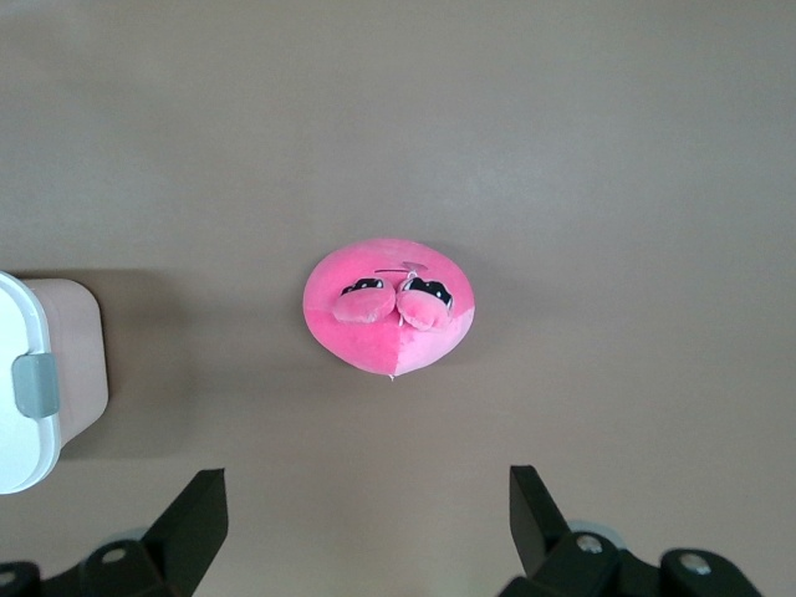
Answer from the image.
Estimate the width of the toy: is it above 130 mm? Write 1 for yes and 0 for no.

1

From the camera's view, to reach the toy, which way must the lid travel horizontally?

right

